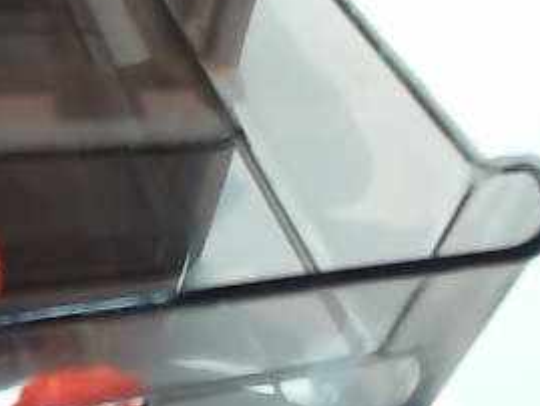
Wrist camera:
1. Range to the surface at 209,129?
~199 mm
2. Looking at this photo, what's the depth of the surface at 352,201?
~274 mm
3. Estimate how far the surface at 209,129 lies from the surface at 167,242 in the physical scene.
~32 mm
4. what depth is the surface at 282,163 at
~279 mm
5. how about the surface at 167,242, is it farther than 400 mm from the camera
no
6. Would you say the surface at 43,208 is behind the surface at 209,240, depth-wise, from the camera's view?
no
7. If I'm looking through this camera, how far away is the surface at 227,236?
~248 mm
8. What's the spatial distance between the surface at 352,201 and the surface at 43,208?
~108 mm
